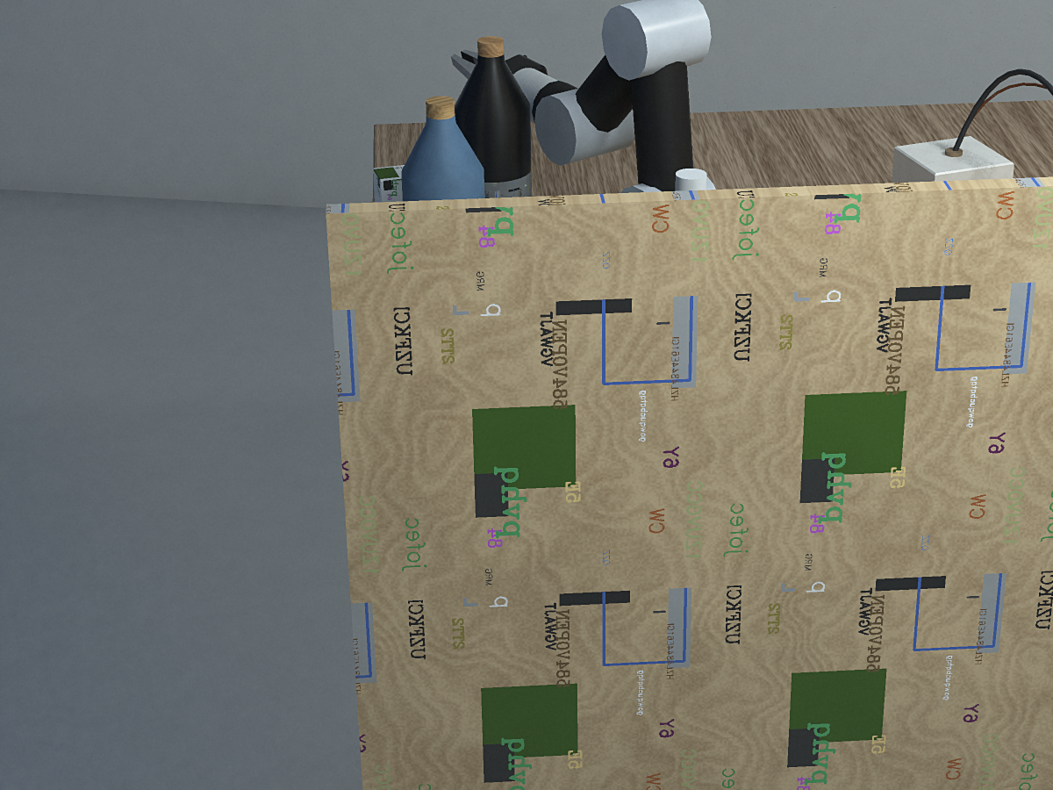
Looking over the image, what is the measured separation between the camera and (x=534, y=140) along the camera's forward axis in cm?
299.4

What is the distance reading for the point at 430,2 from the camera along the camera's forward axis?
456.5 cm

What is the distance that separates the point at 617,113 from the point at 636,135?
0.167 feet

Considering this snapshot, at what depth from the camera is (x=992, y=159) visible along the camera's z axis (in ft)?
8.429

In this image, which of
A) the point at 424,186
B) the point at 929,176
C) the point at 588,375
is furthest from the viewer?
the point at 929,176

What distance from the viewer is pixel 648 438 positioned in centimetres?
174.4

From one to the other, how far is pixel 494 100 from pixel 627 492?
752 millimetres

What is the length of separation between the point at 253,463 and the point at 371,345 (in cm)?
208.4

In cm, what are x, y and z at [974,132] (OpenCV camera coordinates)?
(64.0, -37.6, 299.6)

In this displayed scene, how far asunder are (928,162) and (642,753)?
98.6cm

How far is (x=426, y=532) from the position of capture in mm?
1772

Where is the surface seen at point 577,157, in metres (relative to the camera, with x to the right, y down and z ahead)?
(0.060, -0.278, 2.456)

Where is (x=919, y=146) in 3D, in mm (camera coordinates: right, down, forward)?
(490, -310, 2615)

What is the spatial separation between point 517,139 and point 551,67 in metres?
2.216

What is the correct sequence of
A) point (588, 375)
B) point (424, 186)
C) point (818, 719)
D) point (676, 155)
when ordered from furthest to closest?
point (676, 155), point (424, 186), point (818, 719), point (588, 375)

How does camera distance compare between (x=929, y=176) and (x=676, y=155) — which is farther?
(x=929, y=176)

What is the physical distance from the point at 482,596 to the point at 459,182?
559mm

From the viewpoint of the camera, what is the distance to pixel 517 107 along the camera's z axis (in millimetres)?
2391

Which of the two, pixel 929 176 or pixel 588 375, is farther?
pixel 929 176

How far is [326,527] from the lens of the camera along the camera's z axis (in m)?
3.527

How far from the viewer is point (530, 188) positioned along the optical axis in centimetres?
245.3

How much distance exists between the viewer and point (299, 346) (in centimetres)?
416.9
